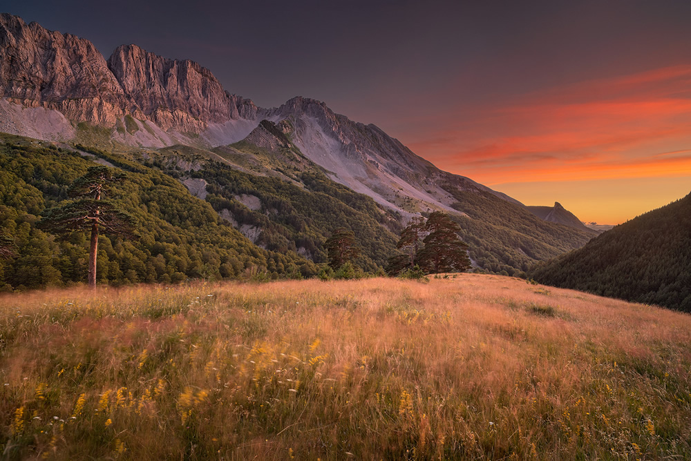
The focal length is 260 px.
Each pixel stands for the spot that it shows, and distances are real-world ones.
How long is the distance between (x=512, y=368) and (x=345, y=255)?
42.3m

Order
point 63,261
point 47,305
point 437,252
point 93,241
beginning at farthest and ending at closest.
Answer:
point 63,261 > point 437,252 > point 93,241 > point 47,305

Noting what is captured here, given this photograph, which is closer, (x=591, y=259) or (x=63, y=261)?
(x=591, y=259)

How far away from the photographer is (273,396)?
341 centimetres

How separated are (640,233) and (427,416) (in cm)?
6240

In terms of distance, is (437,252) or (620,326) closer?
(620,326)

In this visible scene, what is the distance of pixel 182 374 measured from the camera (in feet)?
12.1

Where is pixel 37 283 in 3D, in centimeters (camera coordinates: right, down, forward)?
(-6607, 1149, 5641)

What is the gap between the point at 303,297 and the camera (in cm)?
1017

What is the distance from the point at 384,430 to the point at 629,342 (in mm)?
7904

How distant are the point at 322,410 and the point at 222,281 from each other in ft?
51.1

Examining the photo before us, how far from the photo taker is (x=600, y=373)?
15.8 ft

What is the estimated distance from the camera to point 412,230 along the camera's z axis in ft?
145

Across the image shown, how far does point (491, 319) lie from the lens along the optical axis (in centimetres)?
826

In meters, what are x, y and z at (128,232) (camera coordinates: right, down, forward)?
(-17.45, 0.19, 21.17)

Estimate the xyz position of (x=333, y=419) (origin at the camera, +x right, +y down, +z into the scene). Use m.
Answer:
(-0.14, 2.21, 3.06)

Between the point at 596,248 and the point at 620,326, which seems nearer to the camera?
the point at 620,326

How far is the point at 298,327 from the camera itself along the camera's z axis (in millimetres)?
5832

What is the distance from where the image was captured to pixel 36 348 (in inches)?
159

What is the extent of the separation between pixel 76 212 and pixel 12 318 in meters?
18.5

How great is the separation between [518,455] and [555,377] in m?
2.30

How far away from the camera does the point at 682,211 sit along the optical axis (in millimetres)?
39938

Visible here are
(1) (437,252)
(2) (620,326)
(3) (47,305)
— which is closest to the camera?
(3) (47,305)
